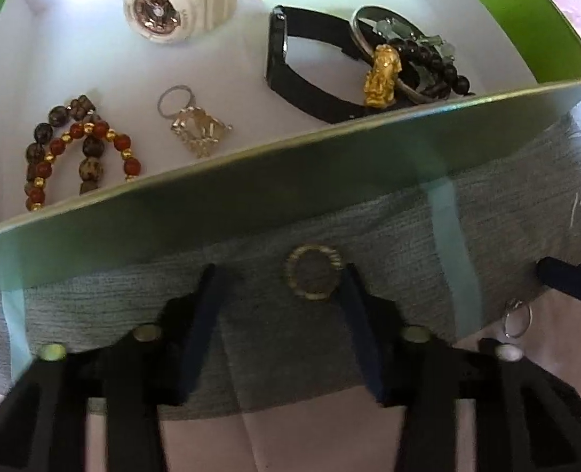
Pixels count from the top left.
The z-distance from the camera to point x=331, y=225 is 13 cm.
The range from the camera to the green box seen at x=195, y=202 is 7 cm.
The camera sees the bedsheet seen at x=317, y=362 at a depth of 12 cm.
The distance between the lens and point x=466, y=123 is 7 cm.
In camera coordinates, point x=324, y=338 has a depth of 12 cm.
The camera sees point x=272, y=199 at a depth of 9 cm.
Seen from the camera, point x=333, y=245 lies at a depth of 13 cm.
